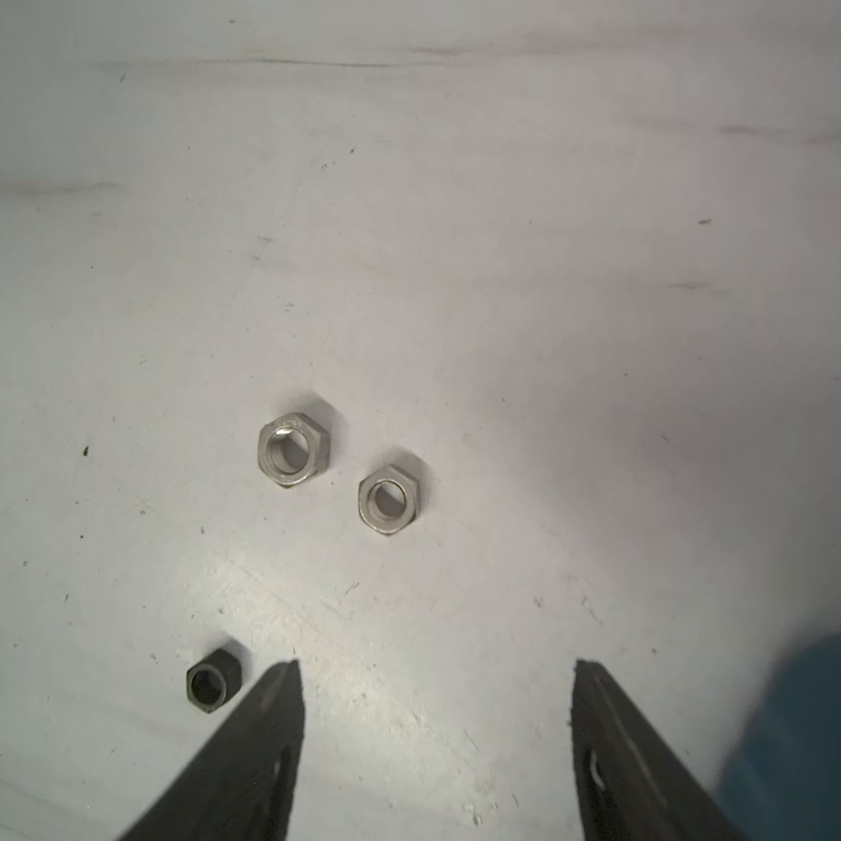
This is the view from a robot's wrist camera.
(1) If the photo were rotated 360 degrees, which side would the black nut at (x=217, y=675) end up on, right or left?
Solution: Left
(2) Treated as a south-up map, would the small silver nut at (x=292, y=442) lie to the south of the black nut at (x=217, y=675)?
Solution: Yes
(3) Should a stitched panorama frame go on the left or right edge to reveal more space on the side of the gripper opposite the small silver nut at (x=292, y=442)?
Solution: Right
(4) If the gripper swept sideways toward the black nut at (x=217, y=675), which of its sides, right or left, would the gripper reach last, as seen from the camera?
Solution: Left
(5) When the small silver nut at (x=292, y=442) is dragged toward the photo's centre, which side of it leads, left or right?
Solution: Right
